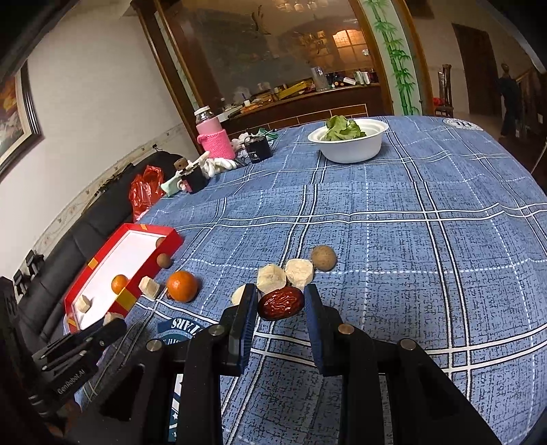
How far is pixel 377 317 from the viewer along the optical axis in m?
0.134

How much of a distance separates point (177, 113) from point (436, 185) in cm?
206.9

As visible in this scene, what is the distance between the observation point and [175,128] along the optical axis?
5.164 ft

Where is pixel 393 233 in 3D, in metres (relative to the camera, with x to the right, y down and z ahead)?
(0.114, -0.002, 0.190)

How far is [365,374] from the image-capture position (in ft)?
0.164

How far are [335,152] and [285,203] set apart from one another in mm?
126

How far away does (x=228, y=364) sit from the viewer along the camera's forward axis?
0.061 meters

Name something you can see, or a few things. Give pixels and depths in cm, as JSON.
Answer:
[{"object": "longan", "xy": [322, 258], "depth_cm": 17.8}, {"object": "red date", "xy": [280, 304], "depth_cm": 10.9}, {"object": "pink-sleeved bottle", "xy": [213, 137], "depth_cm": 51.5}]

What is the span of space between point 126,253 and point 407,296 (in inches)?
18.65

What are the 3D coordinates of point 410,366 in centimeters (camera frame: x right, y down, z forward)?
(4.3, 4.3, 4.9)

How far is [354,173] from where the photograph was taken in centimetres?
30.1

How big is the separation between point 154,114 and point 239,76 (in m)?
0.816

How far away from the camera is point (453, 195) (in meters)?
0.193

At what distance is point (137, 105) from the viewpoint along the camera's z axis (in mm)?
1196

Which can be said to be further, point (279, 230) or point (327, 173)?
point (327, 173)

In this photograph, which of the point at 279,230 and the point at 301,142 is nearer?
the point at 279,230

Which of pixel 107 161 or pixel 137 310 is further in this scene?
pixel 107 161

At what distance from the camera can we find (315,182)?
0.315 m
